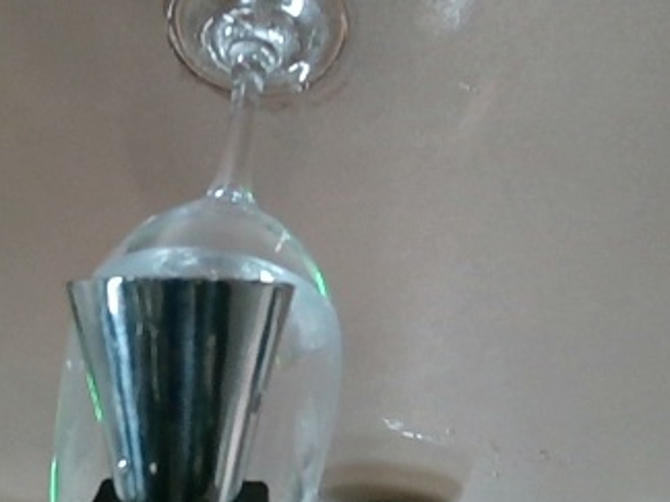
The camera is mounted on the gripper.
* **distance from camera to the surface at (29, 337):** 526mm
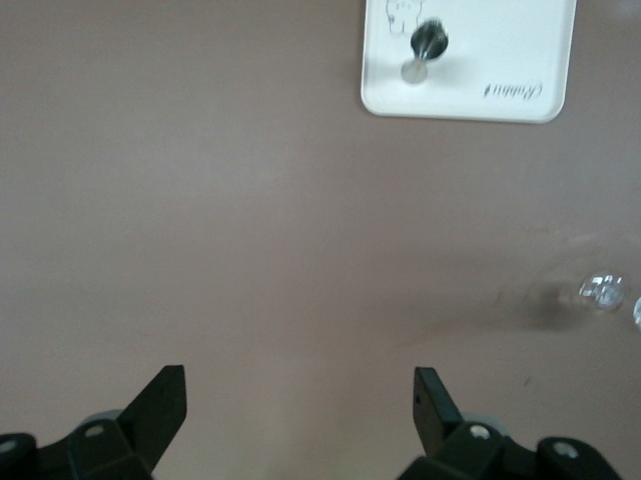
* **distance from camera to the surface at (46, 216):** 649mm
